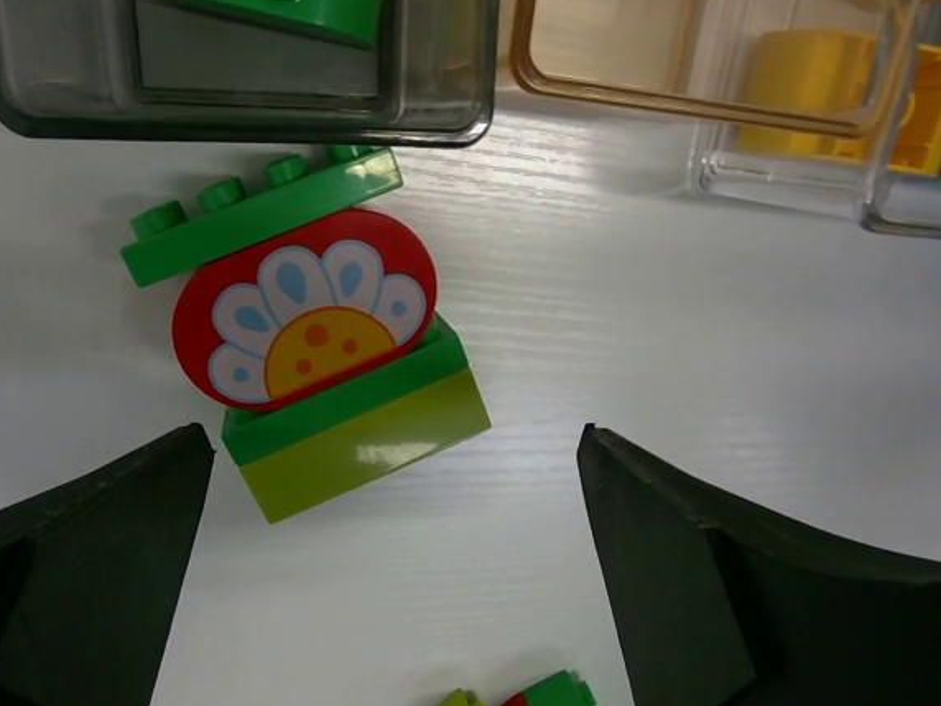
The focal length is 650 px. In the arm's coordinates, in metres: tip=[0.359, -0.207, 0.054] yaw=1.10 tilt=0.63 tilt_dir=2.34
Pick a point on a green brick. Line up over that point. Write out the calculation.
Green brick: at (175, 244)
Where the gripper would land: (380, 418)
Gap right in the picture ≈ -0.044 m
Gap up in the picture ≈ 0.045 m
Picture right, in the arm's axes = (cos(yaw), sin(yaw)) = (cos(1.10), sin(1.10)) = (0.454, 0.891)
Picture up, in the arm's axes = (-sin(yaw), cos(yaw)) = (-0.891, 0.454)
Move = gap right × picture right + gap up × picture up = -0.044 × (0.454, 0.891) + 0.045 × (-0.891, 0.454) = (-0.060, -0.019) m
Goal = tip + move = (0.359, -0.207) + (-0.060, -0.019) = (0.299, -0.226) m
Length of the move = √((-0.060)² + (-0.019)²) = 0.063 m
Lined up already (within 0.02 m)? 0.063 ≥ 0.02, so no
